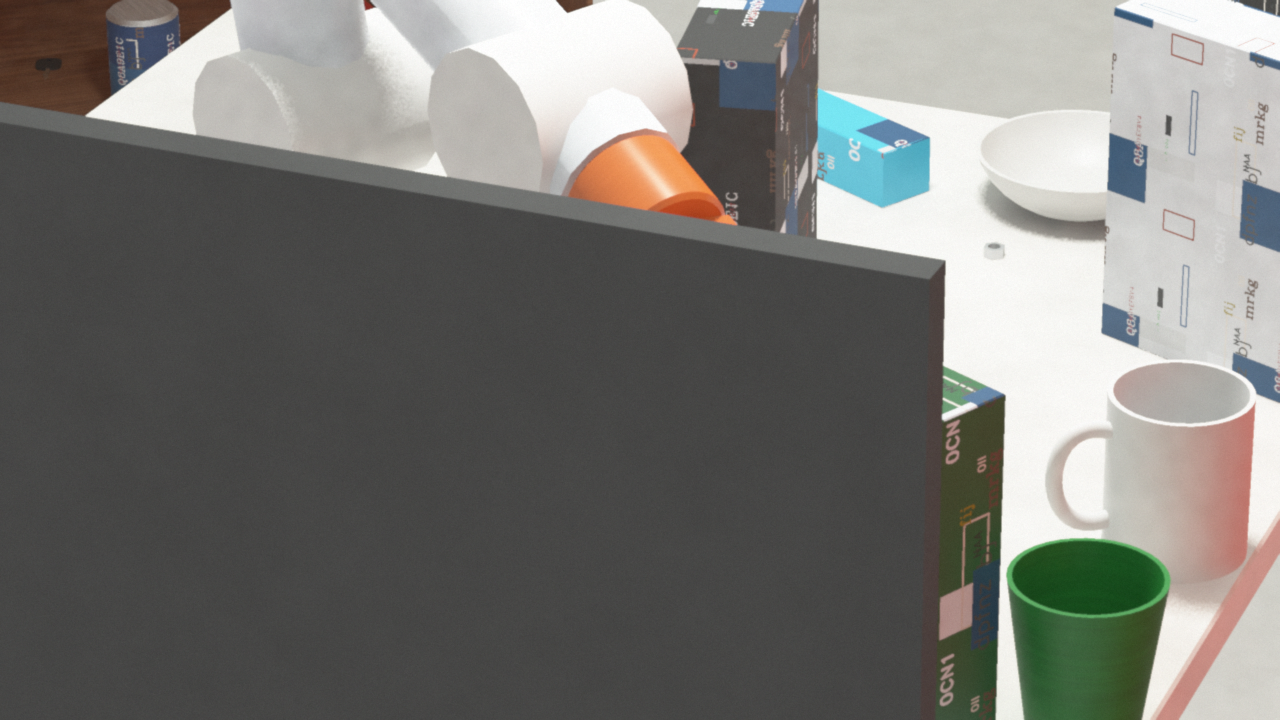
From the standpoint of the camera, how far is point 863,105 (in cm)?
304.3

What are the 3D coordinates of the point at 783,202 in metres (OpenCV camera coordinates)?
(0.086, -0.094, 2.584)

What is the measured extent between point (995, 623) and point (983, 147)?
2.344 feet

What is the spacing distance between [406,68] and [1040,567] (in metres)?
0.583

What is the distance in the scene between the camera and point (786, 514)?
6.044 feet

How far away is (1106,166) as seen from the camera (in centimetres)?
292.1

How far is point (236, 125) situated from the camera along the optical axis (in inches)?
103.42

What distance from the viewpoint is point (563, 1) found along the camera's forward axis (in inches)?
181.22

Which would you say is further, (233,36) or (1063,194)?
(233,36)

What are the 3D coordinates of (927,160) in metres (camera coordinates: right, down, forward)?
(0.192, -0.133, 2.898)

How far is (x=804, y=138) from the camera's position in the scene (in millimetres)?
2648

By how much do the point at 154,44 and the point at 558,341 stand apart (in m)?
2.629

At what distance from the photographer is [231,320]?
6.289ft

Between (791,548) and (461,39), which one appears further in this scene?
(461,39)

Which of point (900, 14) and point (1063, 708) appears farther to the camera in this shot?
point (900, 14)

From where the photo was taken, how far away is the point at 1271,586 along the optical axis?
13.119ft

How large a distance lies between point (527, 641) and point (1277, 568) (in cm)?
220.0

